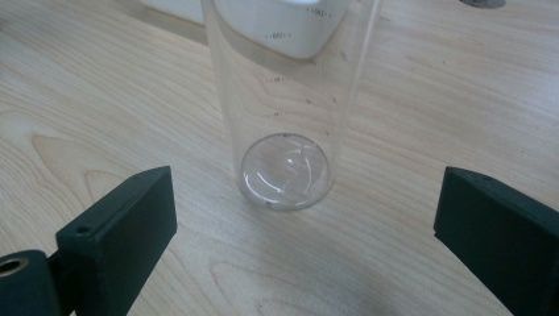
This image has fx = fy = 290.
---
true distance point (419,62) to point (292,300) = 212 mm
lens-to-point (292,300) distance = 127 mm
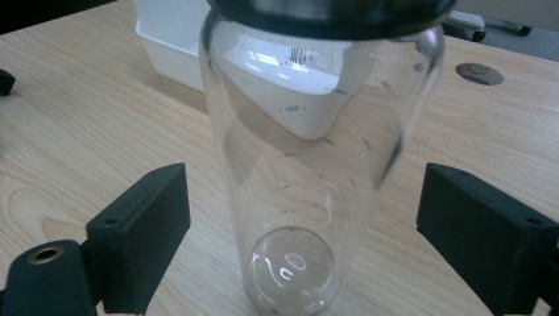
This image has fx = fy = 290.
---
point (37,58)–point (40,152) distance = 186 mm
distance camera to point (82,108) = 279 mm
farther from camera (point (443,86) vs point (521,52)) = point (521,52)
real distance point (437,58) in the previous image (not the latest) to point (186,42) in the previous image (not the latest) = 220 mm
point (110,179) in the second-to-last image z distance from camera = 168 mm
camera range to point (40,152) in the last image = 239 mm
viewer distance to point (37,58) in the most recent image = 348 mm
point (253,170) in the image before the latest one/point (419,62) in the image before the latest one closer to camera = point (253,170) in the image before the latest one
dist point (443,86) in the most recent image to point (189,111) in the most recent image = 267 mm
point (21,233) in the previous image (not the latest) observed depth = 148 mm
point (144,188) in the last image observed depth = 79 mm
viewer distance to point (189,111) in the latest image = 276 mm
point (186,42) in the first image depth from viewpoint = 260 mm
